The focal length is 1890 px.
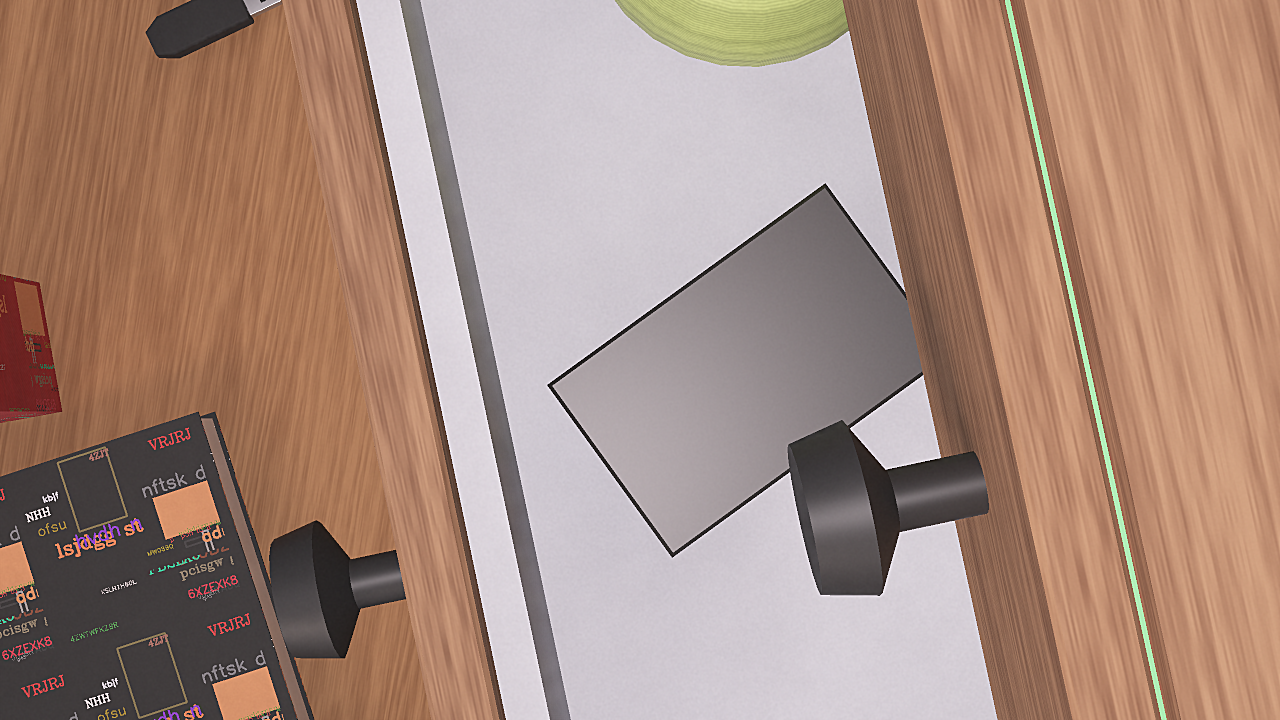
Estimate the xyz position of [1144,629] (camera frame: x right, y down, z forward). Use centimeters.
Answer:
(7.3, 3.9, 27.3)

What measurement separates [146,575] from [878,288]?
343mm

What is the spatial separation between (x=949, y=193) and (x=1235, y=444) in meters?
0.053

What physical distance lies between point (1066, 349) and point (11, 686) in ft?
1.546

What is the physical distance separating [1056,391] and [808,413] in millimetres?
119

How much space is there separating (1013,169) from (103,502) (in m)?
0.444

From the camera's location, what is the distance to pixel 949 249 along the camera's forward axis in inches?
10.98

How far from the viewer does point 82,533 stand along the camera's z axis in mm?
633

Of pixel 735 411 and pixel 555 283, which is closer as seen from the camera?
pixel 735 411

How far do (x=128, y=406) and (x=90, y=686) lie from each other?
0.097 m

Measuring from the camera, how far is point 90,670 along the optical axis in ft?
2.073

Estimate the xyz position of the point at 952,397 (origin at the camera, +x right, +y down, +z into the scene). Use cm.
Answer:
(5.0, 0.6, 30.4)

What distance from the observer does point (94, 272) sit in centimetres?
66.1

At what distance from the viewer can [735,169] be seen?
0.410m

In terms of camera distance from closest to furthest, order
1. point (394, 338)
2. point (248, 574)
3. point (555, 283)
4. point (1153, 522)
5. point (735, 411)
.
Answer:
point (1153, 522) < point (394, 338) < point (735, 411) < point (555, 283) < point (248, 574)

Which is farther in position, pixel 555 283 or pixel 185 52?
pixel 185 52

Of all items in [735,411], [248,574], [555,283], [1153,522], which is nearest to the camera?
[1153,522]

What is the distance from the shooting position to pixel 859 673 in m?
0.407

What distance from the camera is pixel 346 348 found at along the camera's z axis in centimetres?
66.1

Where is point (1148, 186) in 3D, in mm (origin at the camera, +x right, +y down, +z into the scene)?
(68, -23, 252)

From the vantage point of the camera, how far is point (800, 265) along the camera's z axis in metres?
0.378

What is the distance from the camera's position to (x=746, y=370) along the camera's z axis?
0.378m

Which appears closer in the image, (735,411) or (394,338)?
(394,338)
